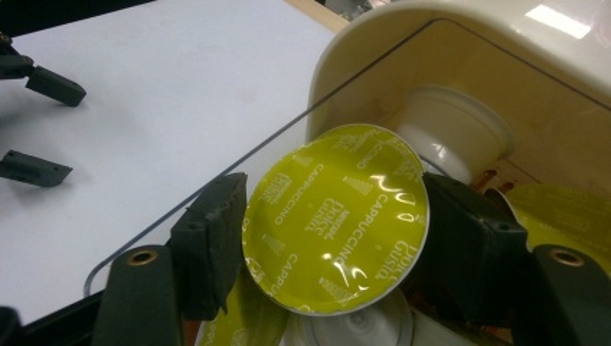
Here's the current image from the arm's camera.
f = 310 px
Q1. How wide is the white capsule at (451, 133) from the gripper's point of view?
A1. 30 mm

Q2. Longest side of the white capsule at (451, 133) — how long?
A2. 44 mm

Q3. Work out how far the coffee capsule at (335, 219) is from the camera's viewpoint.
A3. 85 mm

